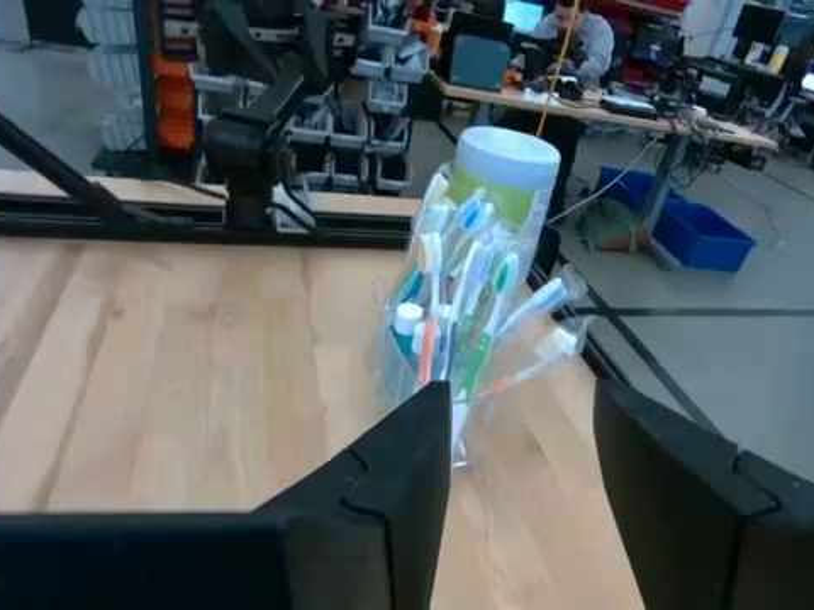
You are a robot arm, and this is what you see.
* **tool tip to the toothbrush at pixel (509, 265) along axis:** 30.2 centimeters.
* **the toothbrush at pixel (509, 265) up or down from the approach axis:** Down.
